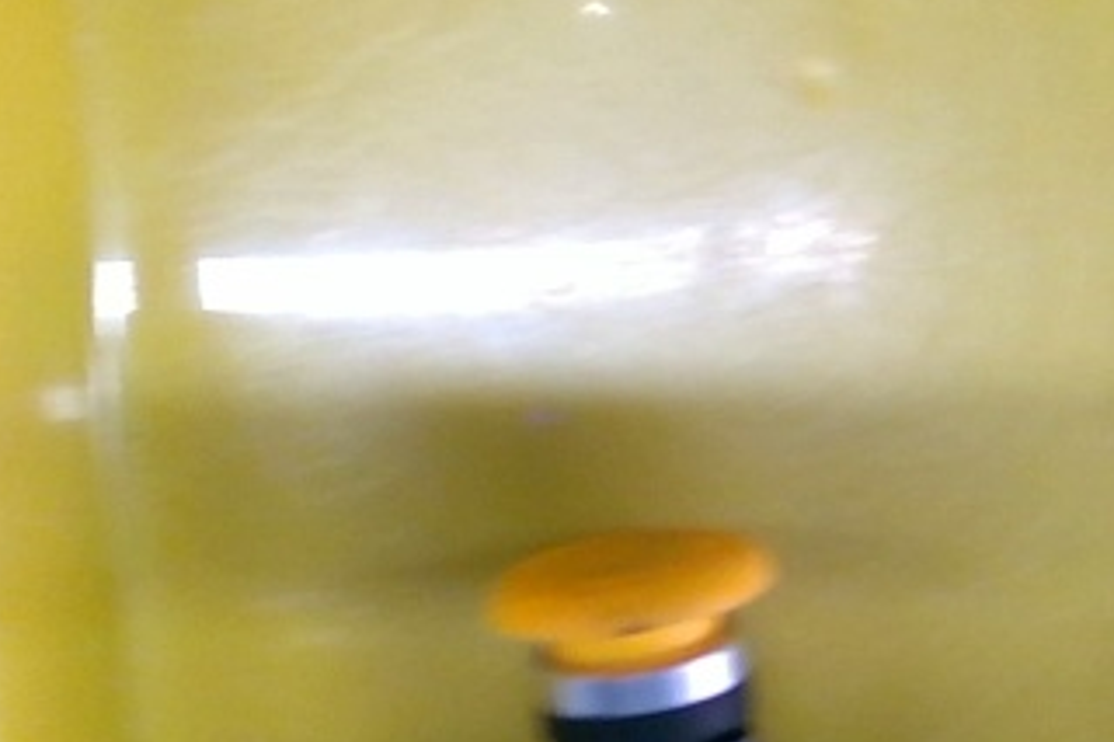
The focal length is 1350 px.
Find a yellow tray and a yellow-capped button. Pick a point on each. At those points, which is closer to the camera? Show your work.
Yellow tray: pixel (461, 74), depth ≈ 19.7 cm
Yellow-capped button: pixel (607, 604), depth ≈ 17.7 cm
Depths: 17.7 < 19.7
Closer: yellow-capped button
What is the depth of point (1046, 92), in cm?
20.1
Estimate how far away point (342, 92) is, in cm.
19.7
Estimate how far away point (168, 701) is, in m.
0.200
